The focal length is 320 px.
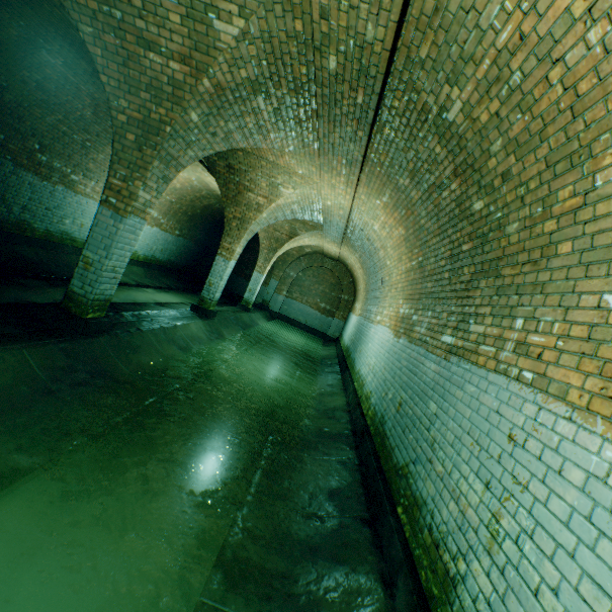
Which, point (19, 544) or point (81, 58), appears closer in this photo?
point (19, 544)

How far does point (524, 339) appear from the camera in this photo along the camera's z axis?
2.39 m

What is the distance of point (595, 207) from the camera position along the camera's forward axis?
1968mm

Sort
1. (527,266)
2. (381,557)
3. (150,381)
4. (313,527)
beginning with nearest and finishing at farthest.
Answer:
(527,266) → (381,557) → (313,527) → (150,381)

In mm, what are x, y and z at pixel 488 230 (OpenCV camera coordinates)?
(1841, -767, 3268)

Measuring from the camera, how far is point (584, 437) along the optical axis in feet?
5.41

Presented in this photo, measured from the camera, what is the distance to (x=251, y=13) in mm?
3185

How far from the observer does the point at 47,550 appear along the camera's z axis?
2.24 meters

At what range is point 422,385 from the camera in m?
3.96

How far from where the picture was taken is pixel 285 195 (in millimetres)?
8507

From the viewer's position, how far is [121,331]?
5.51m

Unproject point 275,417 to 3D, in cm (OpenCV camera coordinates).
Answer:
(-56, 207, 604)

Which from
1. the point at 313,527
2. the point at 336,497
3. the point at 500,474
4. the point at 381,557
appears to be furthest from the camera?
the point at 336,497

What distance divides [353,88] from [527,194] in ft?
7.68

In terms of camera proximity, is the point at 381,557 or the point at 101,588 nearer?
the point at 101,588

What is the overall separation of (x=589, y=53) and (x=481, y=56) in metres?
0.90

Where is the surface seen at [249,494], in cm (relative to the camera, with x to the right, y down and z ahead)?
(-61, 201, 349)

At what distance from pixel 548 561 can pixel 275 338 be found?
12.8m

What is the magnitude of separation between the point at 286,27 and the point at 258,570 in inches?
199

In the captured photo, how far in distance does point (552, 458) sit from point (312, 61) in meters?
4.37

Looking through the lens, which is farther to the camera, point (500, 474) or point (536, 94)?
point (536, 94)

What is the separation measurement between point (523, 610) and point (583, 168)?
8.19ft

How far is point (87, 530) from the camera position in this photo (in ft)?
8.19
